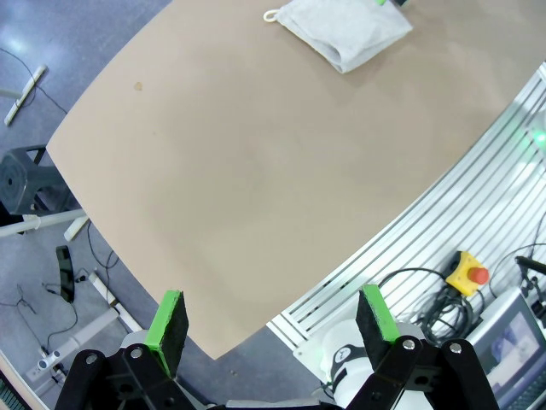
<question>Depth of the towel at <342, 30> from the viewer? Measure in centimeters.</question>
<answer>That's 47.8 centimeters.</answer>
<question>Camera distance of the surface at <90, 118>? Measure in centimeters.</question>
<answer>Around 54.0 centimeters.</answer>
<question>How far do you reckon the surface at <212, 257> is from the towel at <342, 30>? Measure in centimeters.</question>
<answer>Roughly 47.2 centimeters.</answer>
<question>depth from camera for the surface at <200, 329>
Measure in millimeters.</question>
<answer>Around 562 millimeters.</answer>
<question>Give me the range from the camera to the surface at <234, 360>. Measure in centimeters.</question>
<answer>Approximately 153.3 centimeters.</answer>
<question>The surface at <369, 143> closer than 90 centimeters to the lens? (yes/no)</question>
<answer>yes</answer>
